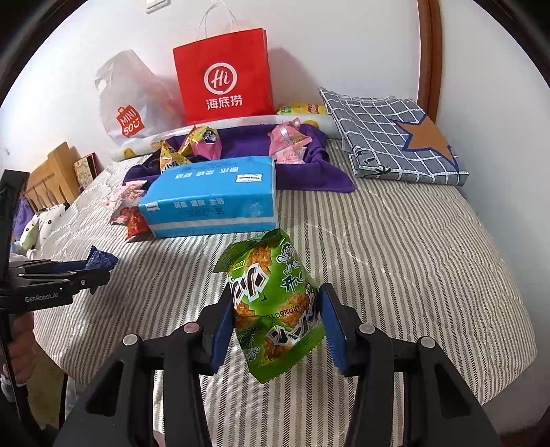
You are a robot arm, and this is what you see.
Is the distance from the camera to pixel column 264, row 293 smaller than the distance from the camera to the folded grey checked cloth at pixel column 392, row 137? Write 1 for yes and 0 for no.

1

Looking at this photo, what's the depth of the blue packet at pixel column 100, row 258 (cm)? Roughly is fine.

approx. 17 centimetres

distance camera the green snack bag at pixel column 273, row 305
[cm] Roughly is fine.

approx. 9 centimetres

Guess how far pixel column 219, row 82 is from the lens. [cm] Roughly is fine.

approx. 40 centimetres

